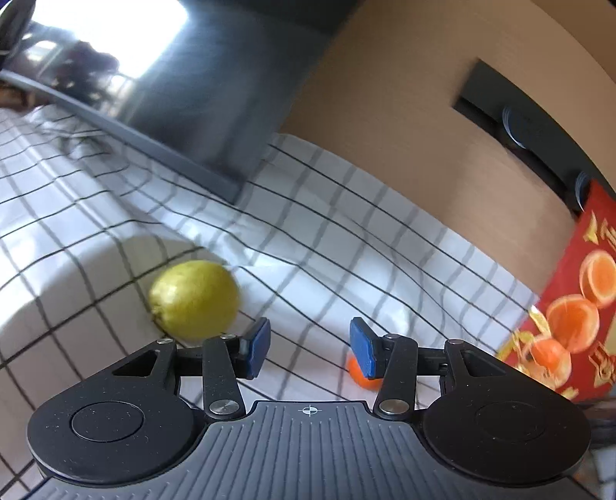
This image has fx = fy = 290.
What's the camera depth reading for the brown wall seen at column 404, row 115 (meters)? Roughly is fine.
approximately 0.31m
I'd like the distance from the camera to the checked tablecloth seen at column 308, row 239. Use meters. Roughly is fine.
approximately 0.32m
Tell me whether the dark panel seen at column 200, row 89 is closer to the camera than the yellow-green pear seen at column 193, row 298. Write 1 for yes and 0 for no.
0
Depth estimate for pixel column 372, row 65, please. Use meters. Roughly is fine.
approximately 0.30m
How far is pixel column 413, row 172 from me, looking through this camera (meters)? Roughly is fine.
approximately 0.33m
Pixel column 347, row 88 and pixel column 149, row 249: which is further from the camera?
pixel column 347, row 88
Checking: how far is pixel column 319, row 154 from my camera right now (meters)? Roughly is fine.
approximately 0.34m
